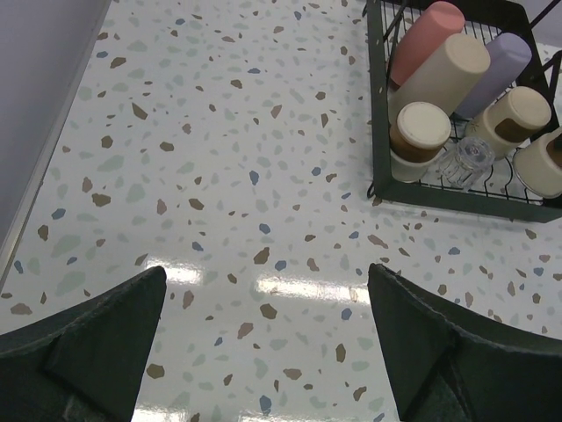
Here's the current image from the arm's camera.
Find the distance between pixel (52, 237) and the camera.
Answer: That's 0.390 meters.
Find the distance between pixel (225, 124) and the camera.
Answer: That's 0.486 meters.
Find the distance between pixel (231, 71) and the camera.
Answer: That's 0.521 meters.
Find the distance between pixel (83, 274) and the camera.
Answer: That's 0.382 meters.
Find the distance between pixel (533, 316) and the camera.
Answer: That's 0.465 meters.
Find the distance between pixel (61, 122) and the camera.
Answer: That's 0.444 meters.
